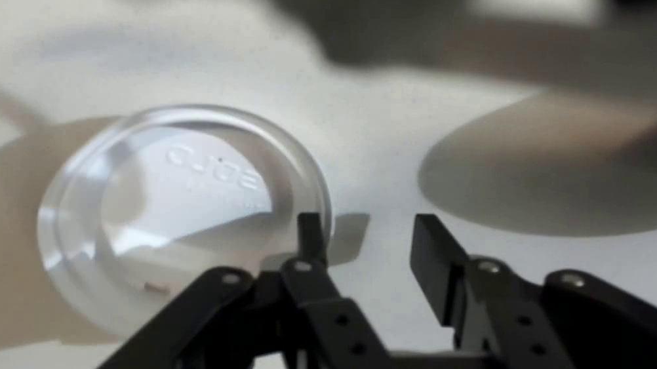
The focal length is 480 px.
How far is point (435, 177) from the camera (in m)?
0.17
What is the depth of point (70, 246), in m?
0.18
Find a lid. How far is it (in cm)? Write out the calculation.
Location: (178, 196)
Opposite edges: (45, 267), (297, 142)
Size in the image = √((297 − 45)² + (267 − 142)²) = 281 px
Real size ≈ 11.0 cm
Depth = focal length × real size ÷ size in the image = 480 × 11.0 ÷ 281 = 18.8 cm
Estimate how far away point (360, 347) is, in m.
0.09
